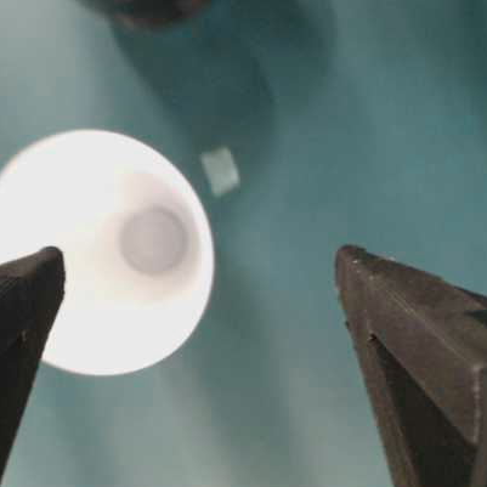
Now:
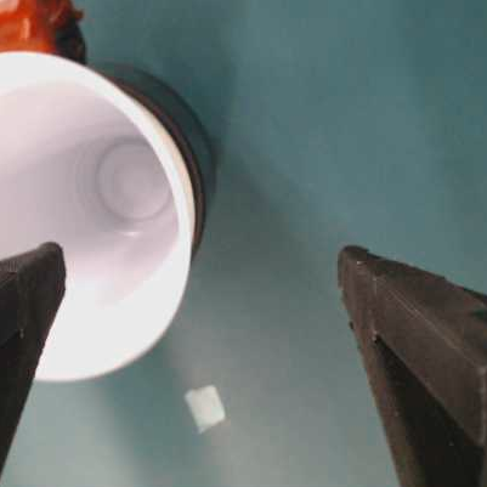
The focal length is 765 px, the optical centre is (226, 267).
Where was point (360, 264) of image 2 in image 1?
on the gripper
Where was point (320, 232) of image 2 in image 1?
out of view
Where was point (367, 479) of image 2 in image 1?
[374, 238]
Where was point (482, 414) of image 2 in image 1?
on the gripper
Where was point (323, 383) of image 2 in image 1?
[329, 134]
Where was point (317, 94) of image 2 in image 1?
out of view
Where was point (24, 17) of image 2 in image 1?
out of view
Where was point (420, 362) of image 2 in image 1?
on the gripper
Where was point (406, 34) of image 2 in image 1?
out of view
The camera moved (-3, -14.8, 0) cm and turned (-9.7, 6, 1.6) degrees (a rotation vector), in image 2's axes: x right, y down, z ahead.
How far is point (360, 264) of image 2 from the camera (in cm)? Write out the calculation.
Match in image 1: it moves with the camera, so can't triangulate
Estimated depth ~ 11.2 cm
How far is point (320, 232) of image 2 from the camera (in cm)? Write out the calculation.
Match in image 1: out of view, so can't triangulate
Estimated depth ~ 27.4 cm
